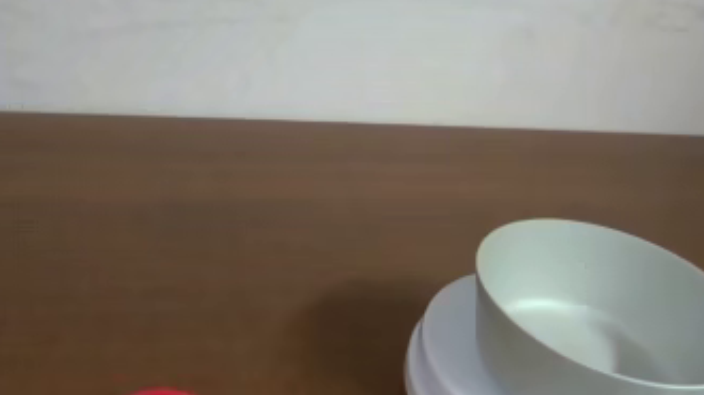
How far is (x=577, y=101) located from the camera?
721 millimetres

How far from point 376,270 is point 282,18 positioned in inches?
10.44

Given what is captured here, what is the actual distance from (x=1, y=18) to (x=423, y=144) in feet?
1.223

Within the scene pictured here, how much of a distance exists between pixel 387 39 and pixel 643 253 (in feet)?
1.149

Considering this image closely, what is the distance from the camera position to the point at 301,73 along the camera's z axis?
2.066 feet

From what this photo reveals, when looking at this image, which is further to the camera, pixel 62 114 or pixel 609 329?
pixel 62 114

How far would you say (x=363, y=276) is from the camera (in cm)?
43.9

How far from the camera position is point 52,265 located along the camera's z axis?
397mm

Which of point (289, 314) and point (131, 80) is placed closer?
point (289, 314)

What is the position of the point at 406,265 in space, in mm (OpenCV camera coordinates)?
(35, 45, 457)

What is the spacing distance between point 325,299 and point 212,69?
28.3cm

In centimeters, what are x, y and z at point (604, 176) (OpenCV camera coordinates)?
(22.8, -1.9, 64.1)

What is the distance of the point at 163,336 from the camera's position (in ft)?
1.182

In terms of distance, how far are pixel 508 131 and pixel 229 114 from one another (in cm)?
27.9

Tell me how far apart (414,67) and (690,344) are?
392 mm

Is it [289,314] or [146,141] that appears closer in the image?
[289,314]

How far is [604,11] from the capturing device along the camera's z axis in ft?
2.233

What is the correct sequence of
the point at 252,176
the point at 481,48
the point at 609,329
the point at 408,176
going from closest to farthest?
the point at 609,329, the point at 252,176, the point at 408,176, the point at 481,48

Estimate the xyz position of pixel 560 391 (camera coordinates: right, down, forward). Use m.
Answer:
(0.081, 0.076, 0.272)

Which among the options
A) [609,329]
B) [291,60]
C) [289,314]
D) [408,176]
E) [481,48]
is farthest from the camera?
[481,48]

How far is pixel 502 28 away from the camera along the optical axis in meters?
0.661

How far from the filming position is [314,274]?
0.433 metres

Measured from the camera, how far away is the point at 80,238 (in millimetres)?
425
